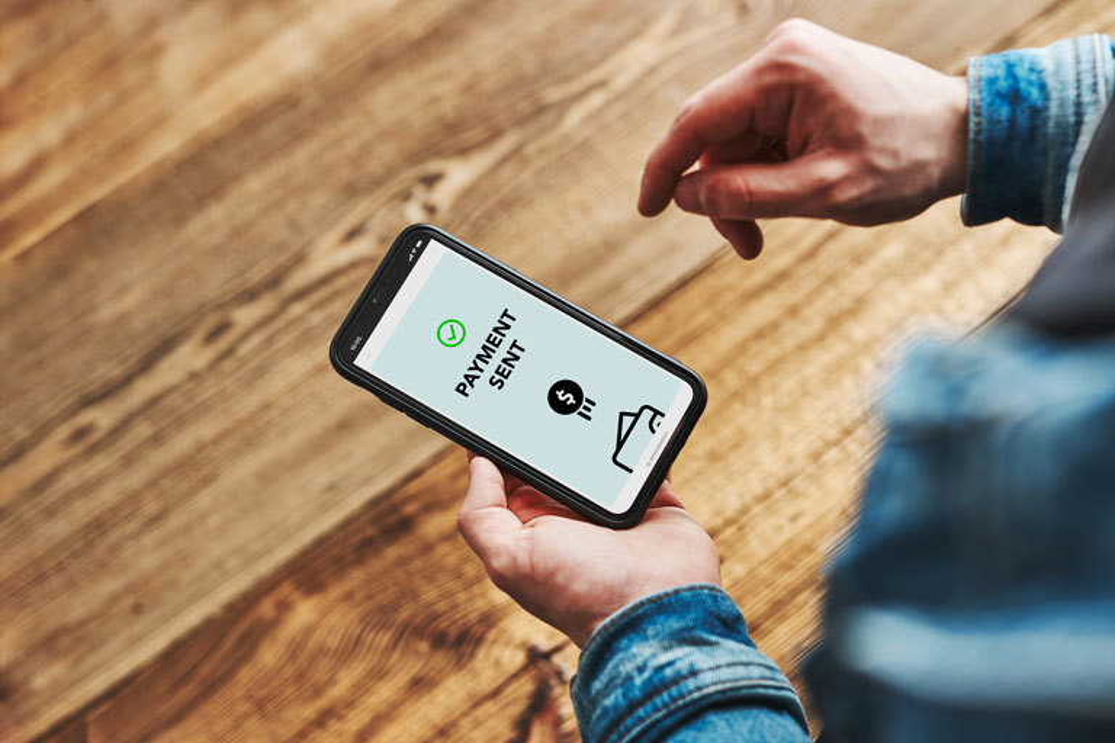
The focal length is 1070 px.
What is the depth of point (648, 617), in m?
0.370
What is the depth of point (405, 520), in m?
0.536
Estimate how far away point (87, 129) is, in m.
0.569
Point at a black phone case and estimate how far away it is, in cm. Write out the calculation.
Position in the image: (489, 447)
Endpoints: (356, 302), (670, 465)
Size in pixels = √((670 - 356)² + (465 - 302)²) = 354 px
True size ≈ 14.9 cm
Distance = focal length × true size / size in pixels = 1070 × 14.9 / 354 = 45.0 cm
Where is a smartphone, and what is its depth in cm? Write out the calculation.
Position in the image: (519, 376)
Endpoints: (365, 289), (672, 460)
Size in pixels = √((672 - 365)² + (460 - 289)²) = 351 px
True size ≈ 14.9 cm
Distance = focal length × true size / size in pixels = 1070 × 14.9 / 351 = 45.4 cm
